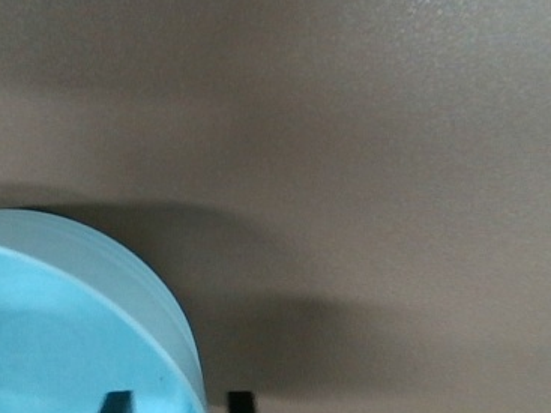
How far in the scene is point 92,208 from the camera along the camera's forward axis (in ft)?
0.516

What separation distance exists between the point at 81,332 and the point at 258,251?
60 millimetres

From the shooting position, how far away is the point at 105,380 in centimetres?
17.6

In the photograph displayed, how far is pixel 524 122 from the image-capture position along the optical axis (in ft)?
0.489

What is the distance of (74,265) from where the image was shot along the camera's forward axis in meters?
0.129

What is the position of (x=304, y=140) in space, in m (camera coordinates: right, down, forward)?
(0.007, -0.017, 0.151)

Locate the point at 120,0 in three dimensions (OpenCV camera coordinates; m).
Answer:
(-0.038, -0.050, 0.139)

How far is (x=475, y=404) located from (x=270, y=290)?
7.2 cm

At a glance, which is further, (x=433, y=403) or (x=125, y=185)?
(x=433, y=403)

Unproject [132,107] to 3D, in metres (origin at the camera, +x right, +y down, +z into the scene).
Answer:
(-0.037, -0.026, 0.148)

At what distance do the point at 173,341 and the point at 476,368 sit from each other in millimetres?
91

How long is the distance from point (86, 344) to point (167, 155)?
0.066m

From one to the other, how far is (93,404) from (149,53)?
0.363ft

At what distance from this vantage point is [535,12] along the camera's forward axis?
0.140 m

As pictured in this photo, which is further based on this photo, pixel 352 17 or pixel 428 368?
pixel 428 368

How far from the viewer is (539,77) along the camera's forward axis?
5.71 inches

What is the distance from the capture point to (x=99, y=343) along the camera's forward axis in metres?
0.171

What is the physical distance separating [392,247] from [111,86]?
8.6 cm

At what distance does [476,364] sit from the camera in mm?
174

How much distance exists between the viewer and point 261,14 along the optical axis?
140mm

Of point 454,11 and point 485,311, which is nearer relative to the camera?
point 454,11
